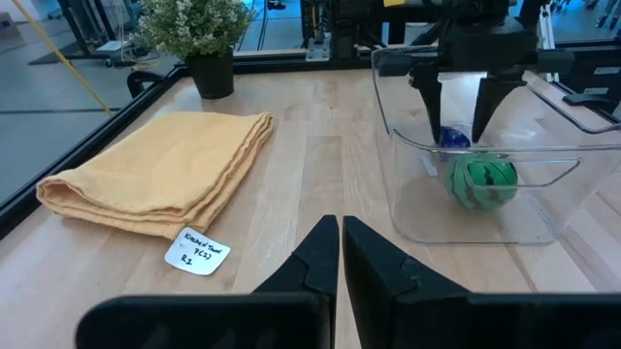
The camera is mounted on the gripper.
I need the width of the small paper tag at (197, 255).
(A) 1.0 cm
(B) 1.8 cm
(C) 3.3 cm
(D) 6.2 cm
C
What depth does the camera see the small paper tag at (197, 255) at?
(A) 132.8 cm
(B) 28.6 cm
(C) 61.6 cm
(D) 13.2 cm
B
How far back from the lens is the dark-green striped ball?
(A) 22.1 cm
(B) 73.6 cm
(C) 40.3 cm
A
